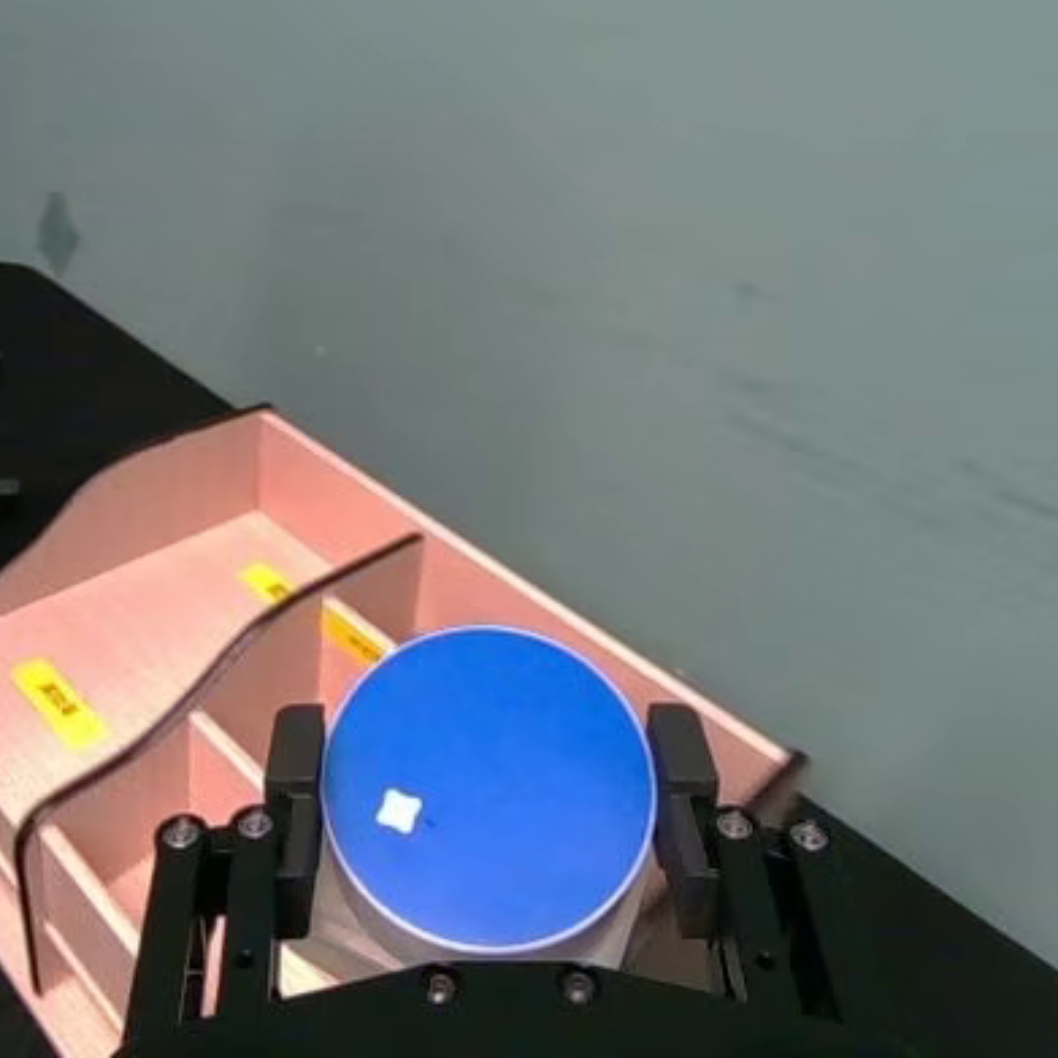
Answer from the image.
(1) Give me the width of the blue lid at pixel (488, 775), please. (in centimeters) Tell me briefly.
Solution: Maybe 4.7 cm.
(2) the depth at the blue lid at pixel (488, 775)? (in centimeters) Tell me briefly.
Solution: Roughly 15.2 cm from the viewpoint.
